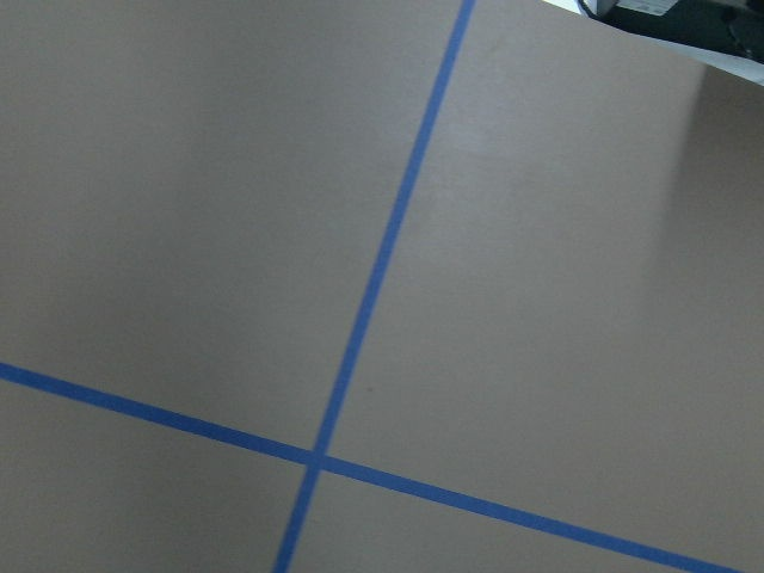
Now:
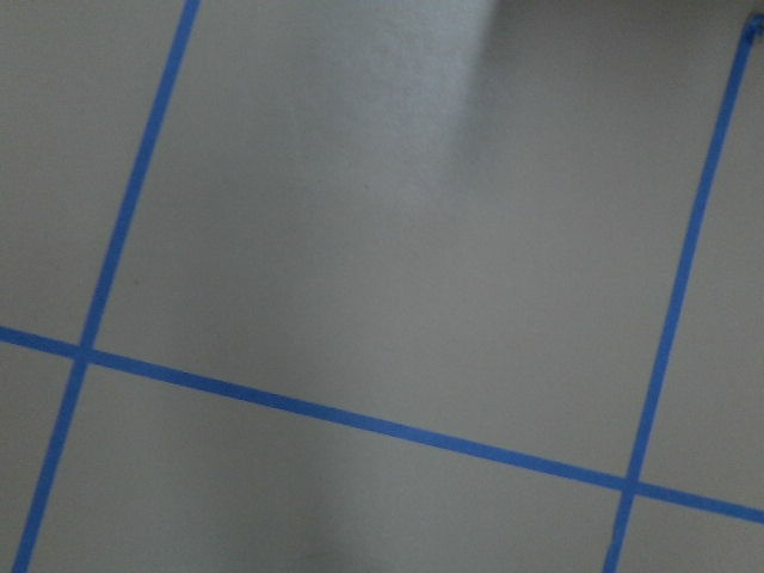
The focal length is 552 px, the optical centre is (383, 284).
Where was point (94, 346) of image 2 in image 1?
[328, 452]
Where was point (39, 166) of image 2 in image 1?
[285, 275]
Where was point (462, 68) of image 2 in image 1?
[659, 202]
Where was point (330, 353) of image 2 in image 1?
[549, 464]
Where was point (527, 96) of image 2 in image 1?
[713, 229]
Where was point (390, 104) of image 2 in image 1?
[599, 231]
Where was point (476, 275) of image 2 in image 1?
[677, 391]
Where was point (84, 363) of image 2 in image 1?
[316, 470]
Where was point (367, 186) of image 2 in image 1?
[580, 305]
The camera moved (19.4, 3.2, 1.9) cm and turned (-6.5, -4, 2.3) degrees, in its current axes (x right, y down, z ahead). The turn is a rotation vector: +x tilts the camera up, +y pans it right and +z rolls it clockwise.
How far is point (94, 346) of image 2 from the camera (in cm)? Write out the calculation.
Same point in image 1: (328, 452)
Lens distortion: small
Without the rotation = (328, 452) rotated by (6.5, 4, -2.3) degrees = (373, 386)
Disparity in x = 373 - 94 = 279 px
Pixels from centre = 373 - 383 = -10 px
Depth = (focal length · move right - pixels from centre · move ahead) / disparity = (552 · 19.4 - (-10) · 1.9) / 279 = (10708.8 - (-19)) / 279 = 10727.8 / 279 = 38.5 cm
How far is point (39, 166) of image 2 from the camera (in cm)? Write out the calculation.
Same point in image 1: (285, 275)
Lens distortion: small
Without the rotation = (285, 275) rotated by (6.5, 4, -2.3) degrees = (322, 216)
Disparity in x = 322 - 39 = 283 px
Pixels from centre = 322 - 383 = -61 px
Depth = (focal length · move right - pixels from centre · move ahead) / disparity = (552 · 19.4 - (-61) · 1.9) / 283 = (10708.8 - (-115.9)) / 283 = 10824.7 / 283 = 38.2 cm
